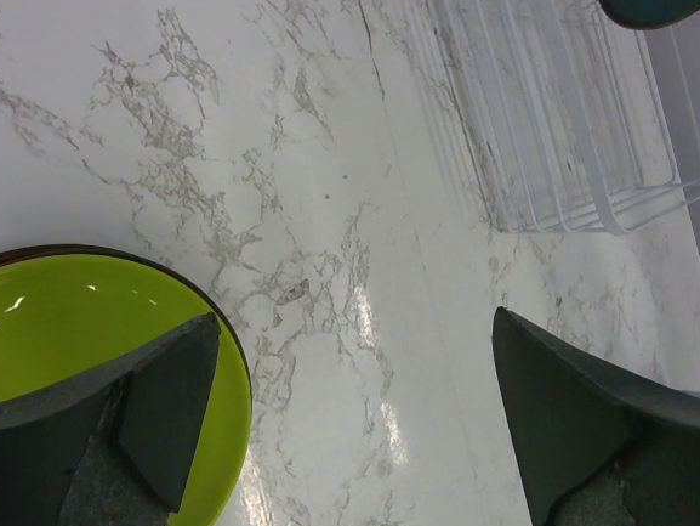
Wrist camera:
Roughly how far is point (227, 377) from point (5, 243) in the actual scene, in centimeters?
12 cm.
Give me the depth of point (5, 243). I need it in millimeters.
225 mm.
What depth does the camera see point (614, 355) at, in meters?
0.50 m.
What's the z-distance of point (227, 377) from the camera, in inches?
10 in.
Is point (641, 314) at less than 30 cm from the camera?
No.
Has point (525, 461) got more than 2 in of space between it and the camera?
Yes.
